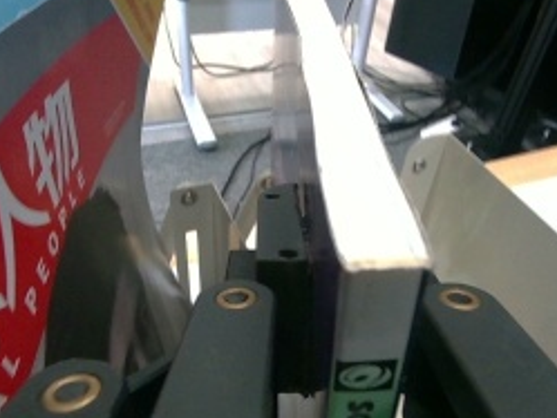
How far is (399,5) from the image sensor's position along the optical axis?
2.076m

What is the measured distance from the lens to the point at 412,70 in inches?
90.57

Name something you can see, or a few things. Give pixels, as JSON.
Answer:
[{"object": "magazine", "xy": [367, 300]}]

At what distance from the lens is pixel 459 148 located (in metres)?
0.278

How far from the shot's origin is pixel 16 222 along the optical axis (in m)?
0.111

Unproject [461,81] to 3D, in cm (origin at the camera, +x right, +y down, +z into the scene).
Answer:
(73.1, -50.6, 193.5)

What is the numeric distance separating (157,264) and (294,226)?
176 mm

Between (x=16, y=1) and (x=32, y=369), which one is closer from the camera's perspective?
(x=32, y=369)

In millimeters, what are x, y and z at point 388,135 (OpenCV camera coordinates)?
(423, -283, 1876)

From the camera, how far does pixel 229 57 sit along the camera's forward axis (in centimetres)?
232.6

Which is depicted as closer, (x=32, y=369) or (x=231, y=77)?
(x=32, y=369)

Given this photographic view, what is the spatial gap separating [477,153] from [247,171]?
85.6cm

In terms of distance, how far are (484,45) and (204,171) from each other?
1122 millimetres

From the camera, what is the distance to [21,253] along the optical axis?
112 millimetres

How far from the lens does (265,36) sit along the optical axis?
8.330 feet

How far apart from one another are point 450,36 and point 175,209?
1843mm

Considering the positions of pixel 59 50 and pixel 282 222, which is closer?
pixel 282 222

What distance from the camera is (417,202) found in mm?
317
